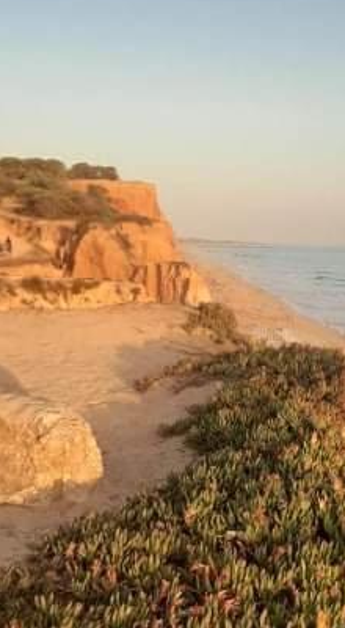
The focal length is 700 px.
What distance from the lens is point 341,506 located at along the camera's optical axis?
5.24m

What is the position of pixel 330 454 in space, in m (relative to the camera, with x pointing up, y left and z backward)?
(-1.34, -1.50, -6.54)

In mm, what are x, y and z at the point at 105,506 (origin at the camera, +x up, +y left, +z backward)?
(-2134, 734, -7754)

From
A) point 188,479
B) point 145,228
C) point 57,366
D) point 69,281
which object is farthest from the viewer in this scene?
point 145,228

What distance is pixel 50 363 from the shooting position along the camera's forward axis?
14.8 meters

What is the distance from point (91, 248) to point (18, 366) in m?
9.79

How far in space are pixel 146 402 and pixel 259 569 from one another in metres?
7.90

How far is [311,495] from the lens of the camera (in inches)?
216

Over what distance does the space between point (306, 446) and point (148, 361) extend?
910cm

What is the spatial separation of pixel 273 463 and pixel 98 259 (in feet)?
58.7

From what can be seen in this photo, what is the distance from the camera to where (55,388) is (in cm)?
1320

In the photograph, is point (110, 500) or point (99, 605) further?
point (110, 500)

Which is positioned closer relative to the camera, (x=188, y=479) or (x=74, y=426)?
(x=188, y=479)

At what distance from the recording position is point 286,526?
5.05 metres

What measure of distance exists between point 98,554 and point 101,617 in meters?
0.98

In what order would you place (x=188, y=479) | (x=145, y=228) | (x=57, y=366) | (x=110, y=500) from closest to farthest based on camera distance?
(x=188, y=479) < (x=110, y=500) < (x=57, y=366) < (x=145, y=228)

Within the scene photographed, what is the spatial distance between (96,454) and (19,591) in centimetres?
342

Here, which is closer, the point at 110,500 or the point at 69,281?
the point at 110,500

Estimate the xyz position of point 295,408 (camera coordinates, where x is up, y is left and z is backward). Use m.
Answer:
(-1.14, -1.47, -8.26)

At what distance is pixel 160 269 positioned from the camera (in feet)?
79.0

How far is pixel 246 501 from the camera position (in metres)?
5.51

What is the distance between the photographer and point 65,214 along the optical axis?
28498 mm

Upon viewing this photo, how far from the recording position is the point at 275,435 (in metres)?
7.42
